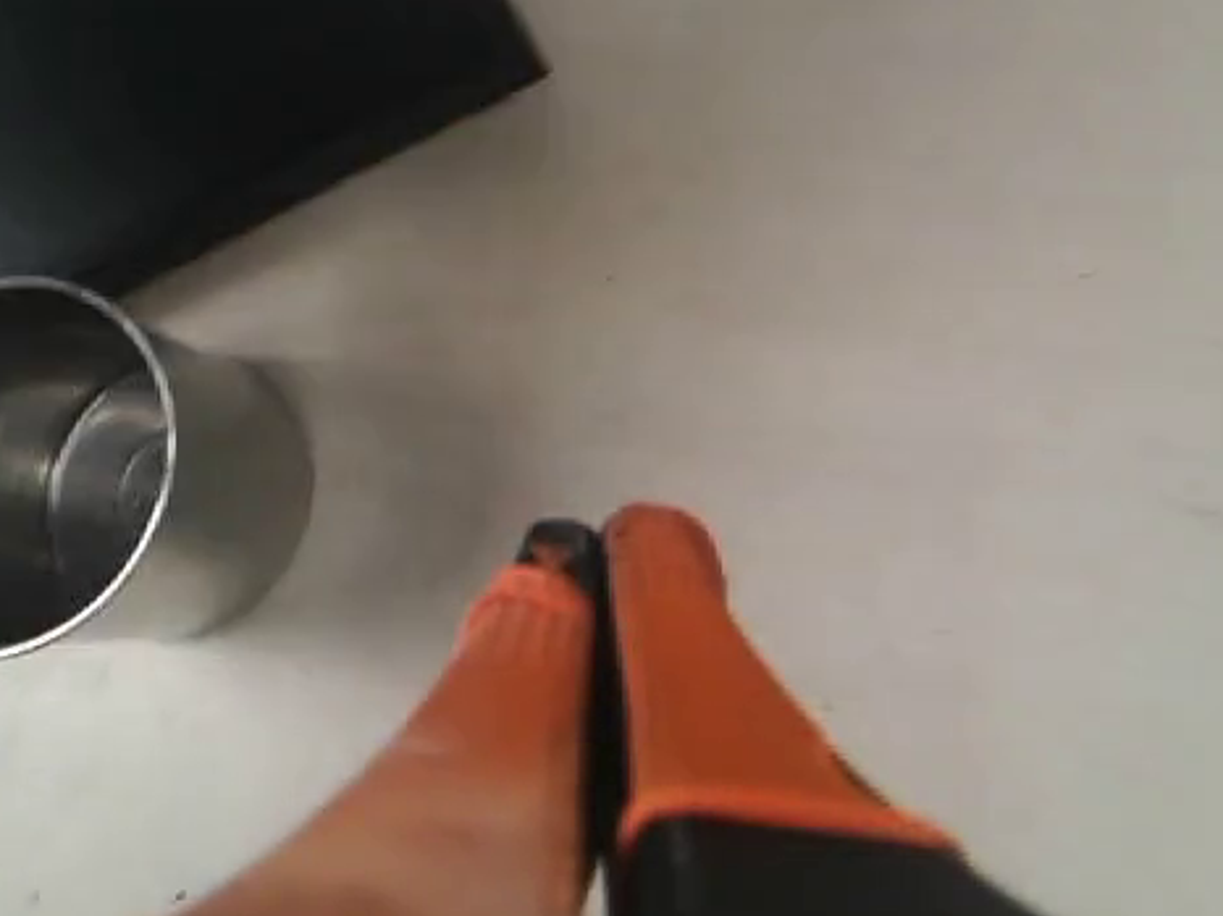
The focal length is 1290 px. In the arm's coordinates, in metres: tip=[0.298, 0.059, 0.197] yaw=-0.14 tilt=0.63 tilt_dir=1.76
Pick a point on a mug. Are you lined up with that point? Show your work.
Mug: pixel (40, 465)
Going straight down, the gripper lands at: (785, 593)
Gap right in the image ≈ -0.204 m
Gap up in the image ≈ 0.032 m
Image right, in the arm's axes = (cos(yaw), sin(yaw)) = (cos(-0.14), sin(-0.14)) = (0.990, -0.140)
Image up, in the arm's axes = (-sin(yaw), cos(yaw)) = (0.140, 0.990)
Move = gap right * image right + gap up * image up = -0.204 * (0.990, -0.140) + 0.032 * (0.140, 0.990) = (-0.197, 0.060) m
New position = tip + move = (0.298, 0.059) + (-0.197, 0.060) = (0.101, 0.119) m
Length of the move = sqrt((-0.197)^2 + 0.060^2) = 0.206 m
Lined up (within 0.02 m)? 0.206 >= 0.02, so no
